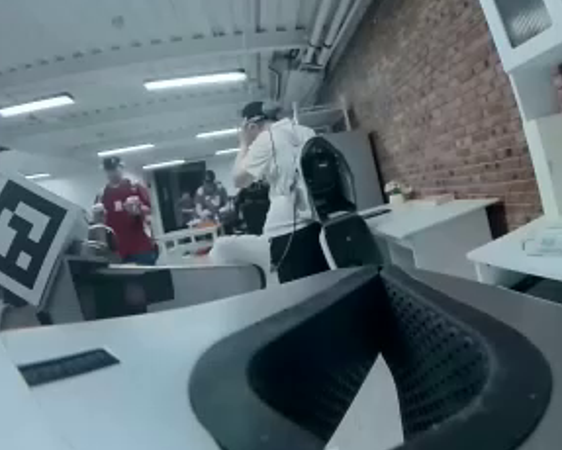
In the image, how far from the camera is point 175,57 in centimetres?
293.4

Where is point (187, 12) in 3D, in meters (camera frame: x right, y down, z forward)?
(-1.035, -1.865, 2.425)

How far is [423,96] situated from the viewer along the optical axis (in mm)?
1622

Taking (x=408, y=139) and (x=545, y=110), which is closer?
(x=545, y=110)

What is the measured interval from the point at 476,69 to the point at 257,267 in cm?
149.4

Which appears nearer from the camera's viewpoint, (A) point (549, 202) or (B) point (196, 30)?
(A) point (549, 202)

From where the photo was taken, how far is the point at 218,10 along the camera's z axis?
2.434m

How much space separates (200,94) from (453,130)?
12.692ft

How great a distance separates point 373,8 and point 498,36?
1731 millimetres

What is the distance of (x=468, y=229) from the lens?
1.257m

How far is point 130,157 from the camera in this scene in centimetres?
492.1

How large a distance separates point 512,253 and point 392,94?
1.843m

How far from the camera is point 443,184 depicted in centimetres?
173.2

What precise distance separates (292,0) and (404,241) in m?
2.456

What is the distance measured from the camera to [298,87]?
3850mm

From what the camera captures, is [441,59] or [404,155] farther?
[404,155]

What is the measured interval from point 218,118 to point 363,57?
8.907 feet

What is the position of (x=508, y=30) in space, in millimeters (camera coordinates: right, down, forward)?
(680, -576, 587)

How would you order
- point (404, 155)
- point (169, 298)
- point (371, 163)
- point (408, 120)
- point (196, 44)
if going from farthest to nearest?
point (196, 44) → point (371, 163) → point (404, 155) → point (408, 120) → point (169, 298)

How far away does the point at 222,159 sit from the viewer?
5.067 meters

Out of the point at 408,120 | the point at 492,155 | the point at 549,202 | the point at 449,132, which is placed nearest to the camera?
the point at 549,202

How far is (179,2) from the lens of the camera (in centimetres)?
226.6

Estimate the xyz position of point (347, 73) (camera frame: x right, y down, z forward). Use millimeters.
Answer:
(644, -1601, 2848)
